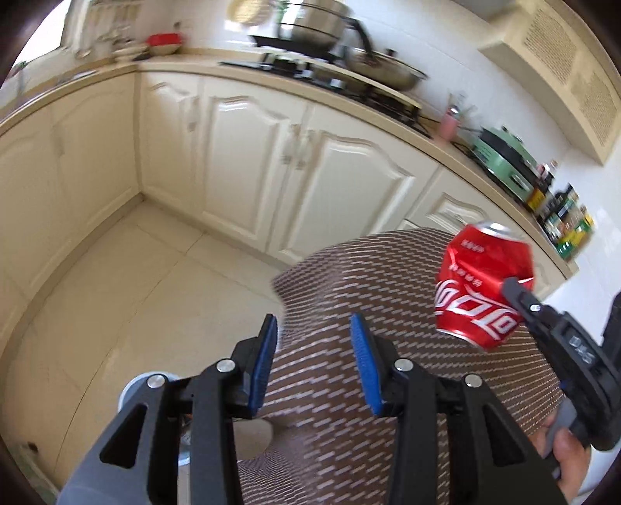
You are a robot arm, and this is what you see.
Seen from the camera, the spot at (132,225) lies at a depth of 0.950 meters.
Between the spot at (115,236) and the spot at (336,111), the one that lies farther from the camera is the spot at (115,236).
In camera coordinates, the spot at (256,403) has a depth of 0.068 meters.
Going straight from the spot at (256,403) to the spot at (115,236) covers 1.256 meters.
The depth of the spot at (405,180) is 0.630 meters.
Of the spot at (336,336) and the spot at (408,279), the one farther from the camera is the spot at (408,279).
